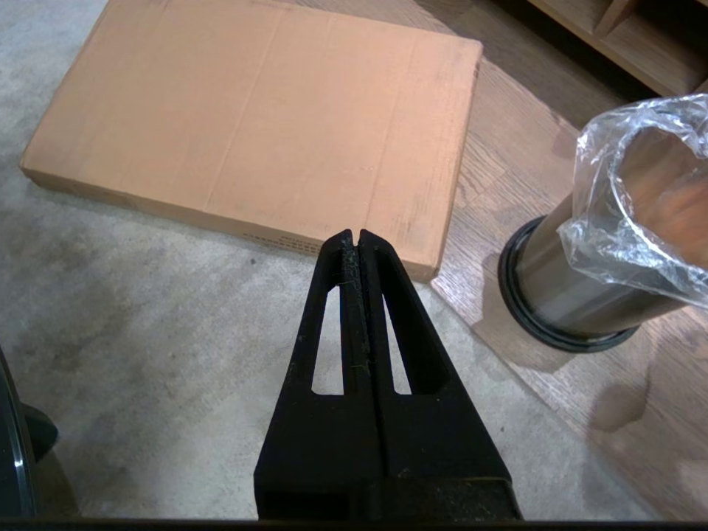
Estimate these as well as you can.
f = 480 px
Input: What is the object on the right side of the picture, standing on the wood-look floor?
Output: A metal bin with a plastic liner
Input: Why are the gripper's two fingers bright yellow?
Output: They aren't yellow; they're black.
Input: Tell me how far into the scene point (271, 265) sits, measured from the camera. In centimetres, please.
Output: 80.3
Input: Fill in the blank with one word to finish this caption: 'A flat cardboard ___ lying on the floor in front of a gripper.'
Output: Box
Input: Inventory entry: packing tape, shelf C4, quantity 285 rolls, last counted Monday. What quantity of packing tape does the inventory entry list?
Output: The entry lists 285 rolls of packing tape.
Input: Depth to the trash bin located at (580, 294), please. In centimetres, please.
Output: 65.6
